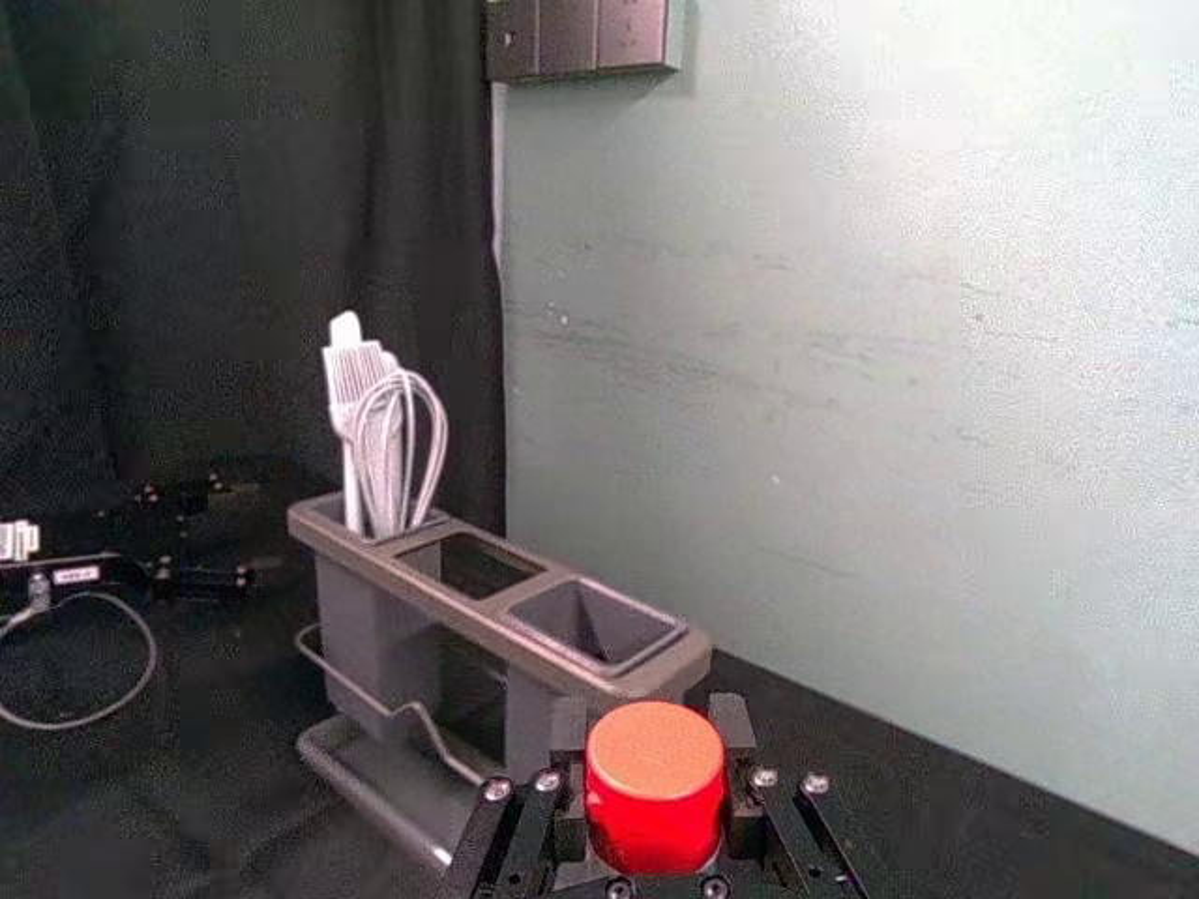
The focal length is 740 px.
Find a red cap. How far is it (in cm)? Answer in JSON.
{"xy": [656, 753], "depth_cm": 13.7}
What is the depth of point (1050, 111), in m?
0.618
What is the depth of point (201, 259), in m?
0.859
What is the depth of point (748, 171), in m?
0.789
